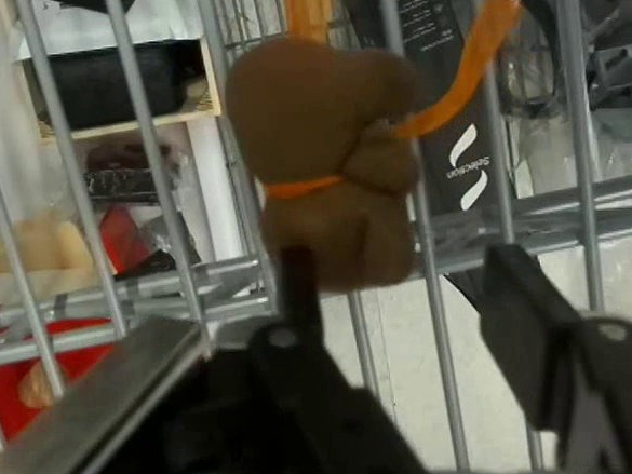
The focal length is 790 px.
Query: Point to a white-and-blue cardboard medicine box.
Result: There isn't a white-and-blue cardboard medicine box in this view.
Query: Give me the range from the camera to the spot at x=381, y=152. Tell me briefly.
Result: It's 0.209 metres away.
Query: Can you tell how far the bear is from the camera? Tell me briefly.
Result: The bear sits about 0.204 metres away.
